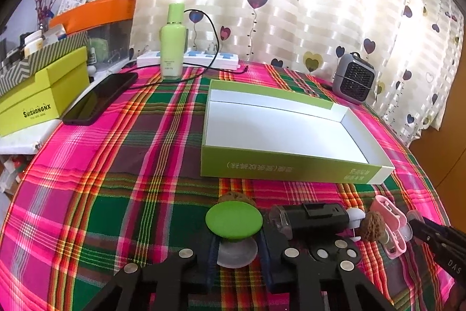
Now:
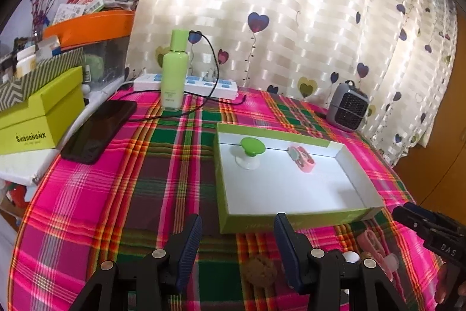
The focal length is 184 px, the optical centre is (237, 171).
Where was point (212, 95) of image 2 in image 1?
[213, 66]
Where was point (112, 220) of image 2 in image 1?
[98, 167]
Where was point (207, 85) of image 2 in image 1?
[208, 56]
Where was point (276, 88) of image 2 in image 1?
[281, 62]
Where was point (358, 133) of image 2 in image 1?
[367, 106]
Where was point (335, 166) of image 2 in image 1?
[340, 129]
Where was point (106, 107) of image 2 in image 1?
[108, 78]
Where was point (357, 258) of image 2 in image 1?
[363, 215]
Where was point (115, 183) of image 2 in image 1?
[107, 137]
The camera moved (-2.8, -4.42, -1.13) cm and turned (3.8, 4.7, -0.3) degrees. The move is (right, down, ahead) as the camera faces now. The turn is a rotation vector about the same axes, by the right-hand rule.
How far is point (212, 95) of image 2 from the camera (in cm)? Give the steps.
Match in image 1: (213, 66)
Lens distortion: too large to triangulate
Depth by eye ≈ 39.7 cm
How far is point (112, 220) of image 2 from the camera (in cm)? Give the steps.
Match in image 1: (98, 167)
Lens distortion: too large to triangulate
Depth by eye ≈ 14.6 cm
